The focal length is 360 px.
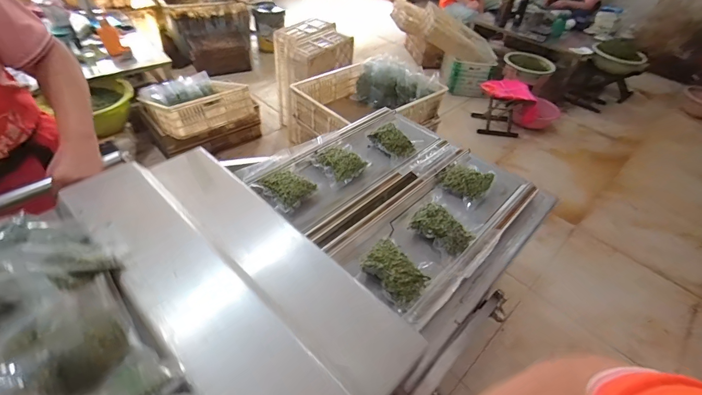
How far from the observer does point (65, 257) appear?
0.456 meters

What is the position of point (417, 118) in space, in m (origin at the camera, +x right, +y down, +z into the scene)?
(0.320, -0.380, 1.712)

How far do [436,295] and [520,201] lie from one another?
380 millimetres

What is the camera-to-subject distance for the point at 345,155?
93.6cm

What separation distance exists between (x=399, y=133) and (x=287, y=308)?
0.656 meters

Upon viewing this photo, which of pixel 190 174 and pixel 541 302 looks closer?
pixel 190 174

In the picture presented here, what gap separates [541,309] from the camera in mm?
1589

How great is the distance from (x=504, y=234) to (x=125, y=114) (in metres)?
1.970

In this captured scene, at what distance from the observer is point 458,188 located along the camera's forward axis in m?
0.904

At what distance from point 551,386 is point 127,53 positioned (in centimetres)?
245.1

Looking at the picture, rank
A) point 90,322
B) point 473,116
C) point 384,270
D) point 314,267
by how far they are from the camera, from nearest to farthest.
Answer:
point 90,322 < point 314,267 < point 384,270 < point 473,116

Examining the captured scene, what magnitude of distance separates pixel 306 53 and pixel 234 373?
5.818ft

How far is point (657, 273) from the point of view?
180.3cm

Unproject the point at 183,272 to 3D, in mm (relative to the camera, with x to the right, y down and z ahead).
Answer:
(-246, 110, 523)

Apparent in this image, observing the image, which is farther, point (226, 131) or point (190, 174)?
point (226, 131)

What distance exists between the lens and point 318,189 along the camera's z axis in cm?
87.9

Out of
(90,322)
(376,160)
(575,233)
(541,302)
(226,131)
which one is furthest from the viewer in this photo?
(226,131)

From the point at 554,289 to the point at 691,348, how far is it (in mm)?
534

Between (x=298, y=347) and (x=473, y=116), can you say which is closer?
(x=298, y=347)

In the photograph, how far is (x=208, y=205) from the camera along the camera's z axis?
66.0cm

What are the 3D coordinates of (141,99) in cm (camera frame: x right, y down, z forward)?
(-116.1, -54.5, 197.2)

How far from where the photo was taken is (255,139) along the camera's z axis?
2342 mm

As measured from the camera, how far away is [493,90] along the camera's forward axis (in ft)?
7.529
